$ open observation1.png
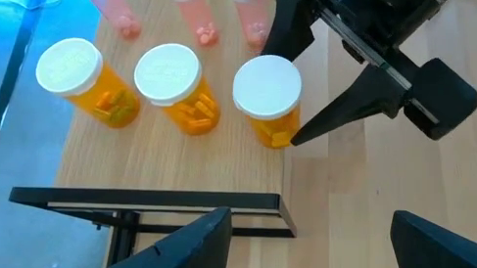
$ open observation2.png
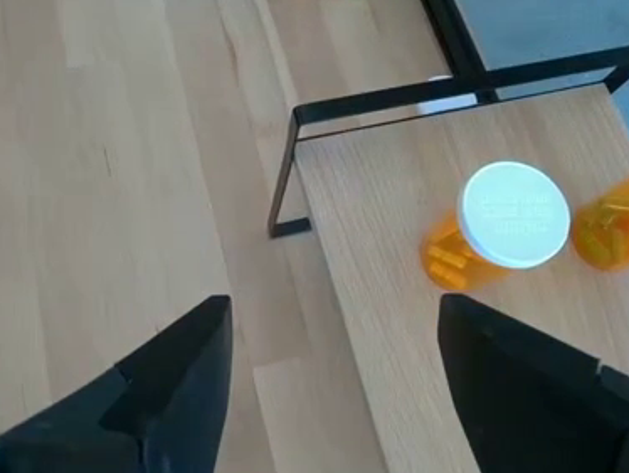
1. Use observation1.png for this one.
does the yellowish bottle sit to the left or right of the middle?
left
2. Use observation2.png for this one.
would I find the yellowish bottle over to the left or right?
right
